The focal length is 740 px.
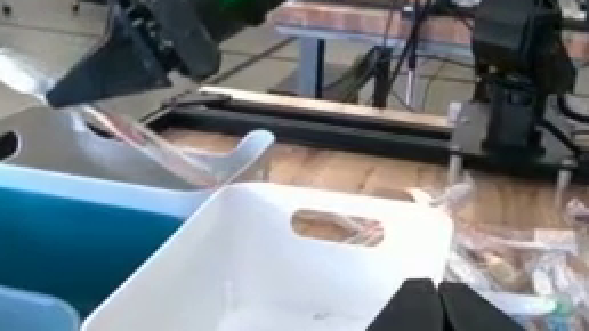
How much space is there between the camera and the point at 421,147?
76.4 cm

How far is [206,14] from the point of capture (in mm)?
483

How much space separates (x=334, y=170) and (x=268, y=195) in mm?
285

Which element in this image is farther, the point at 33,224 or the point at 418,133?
the point at 418,133

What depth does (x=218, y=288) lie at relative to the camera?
438 mm

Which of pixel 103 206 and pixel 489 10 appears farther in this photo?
pixel 489 10

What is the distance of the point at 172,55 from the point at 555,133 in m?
0.422

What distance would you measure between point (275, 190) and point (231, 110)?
1.374 ft

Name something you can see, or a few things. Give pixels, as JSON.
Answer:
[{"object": "pale bin", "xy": [12, 151]}]

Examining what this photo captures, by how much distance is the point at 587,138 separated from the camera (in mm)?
740

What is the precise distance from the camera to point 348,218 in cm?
45.2

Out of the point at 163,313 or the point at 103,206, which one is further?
the point at 103,206

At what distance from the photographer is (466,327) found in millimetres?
85

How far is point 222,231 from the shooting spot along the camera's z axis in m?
0.438

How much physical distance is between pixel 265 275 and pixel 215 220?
0.181ft

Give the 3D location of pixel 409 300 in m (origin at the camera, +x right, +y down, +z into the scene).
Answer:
(0.015, 0.018, 0.096)

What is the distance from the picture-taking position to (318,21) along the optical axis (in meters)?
1.755

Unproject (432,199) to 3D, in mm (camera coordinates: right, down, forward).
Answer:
(125, 31, 658)
